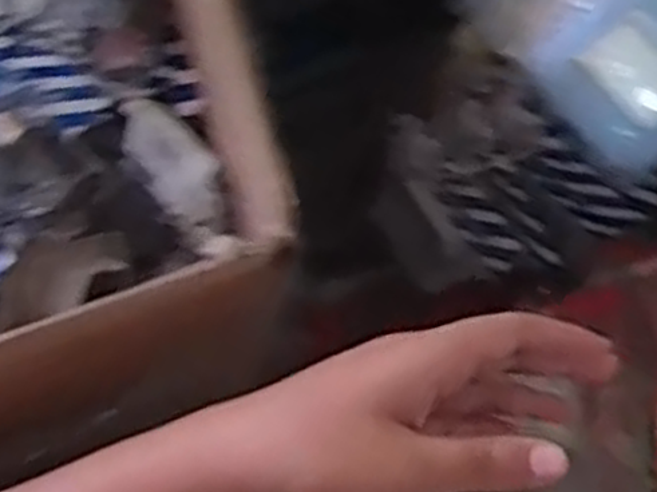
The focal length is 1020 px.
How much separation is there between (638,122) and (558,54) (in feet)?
0.168

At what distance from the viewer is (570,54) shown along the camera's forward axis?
0.521 metres

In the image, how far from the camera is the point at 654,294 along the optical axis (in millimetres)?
710

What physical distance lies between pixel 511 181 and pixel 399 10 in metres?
0.612

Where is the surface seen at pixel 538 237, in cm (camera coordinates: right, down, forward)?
(15.4, -0.7, 79.1)

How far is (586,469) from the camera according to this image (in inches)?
28.29

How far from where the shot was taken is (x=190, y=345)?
1.482ft

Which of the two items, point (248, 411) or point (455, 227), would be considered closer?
point (248, 411)

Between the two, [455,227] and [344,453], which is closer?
[344,453]

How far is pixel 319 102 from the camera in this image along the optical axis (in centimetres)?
140.0

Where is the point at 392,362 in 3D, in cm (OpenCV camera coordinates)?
(2.1, 4.0, 36.0)

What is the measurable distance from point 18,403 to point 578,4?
0.326 m

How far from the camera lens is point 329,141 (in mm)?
1428

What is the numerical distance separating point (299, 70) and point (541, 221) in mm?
620

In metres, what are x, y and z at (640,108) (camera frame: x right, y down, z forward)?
(0.151, -0.068, 0.523)

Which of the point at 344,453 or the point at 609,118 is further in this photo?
the point at 609,118

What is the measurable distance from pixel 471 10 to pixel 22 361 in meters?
0.284

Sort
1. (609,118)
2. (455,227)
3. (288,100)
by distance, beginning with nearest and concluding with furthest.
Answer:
(609,118) < (455,227) < (288,100)

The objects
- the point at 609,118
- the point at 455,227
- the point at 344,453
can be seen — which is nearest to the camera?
the point at 344,453

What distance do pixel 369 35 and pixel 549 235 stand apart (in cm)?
62.8

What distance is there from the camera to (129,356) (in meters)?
0.440

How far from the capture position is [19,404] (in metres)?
0.432

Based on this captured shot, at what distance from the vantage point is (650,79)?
20.45 inches
